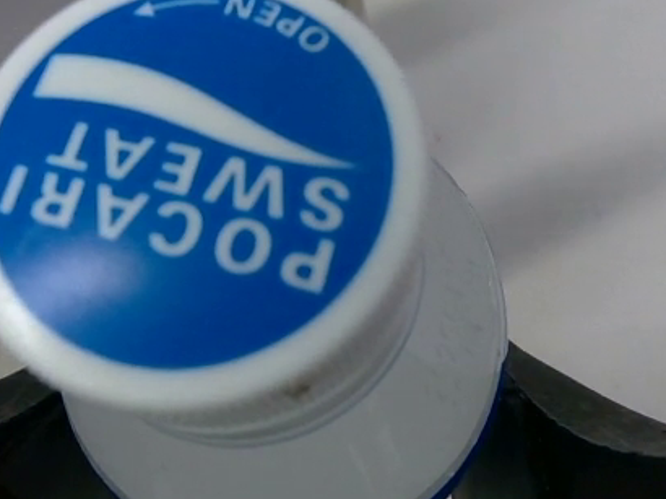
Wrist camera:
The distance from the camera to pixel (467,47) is 47.3 cm.
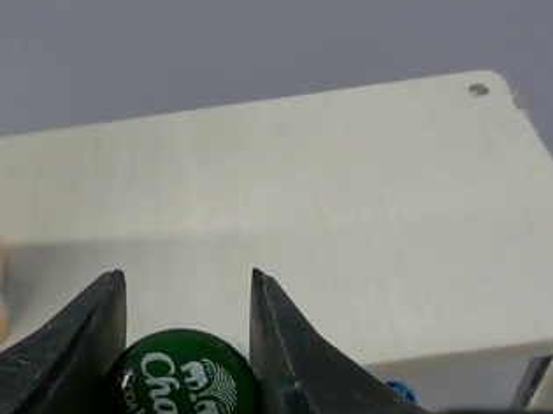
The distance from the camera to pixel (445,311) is 34.2 cm.
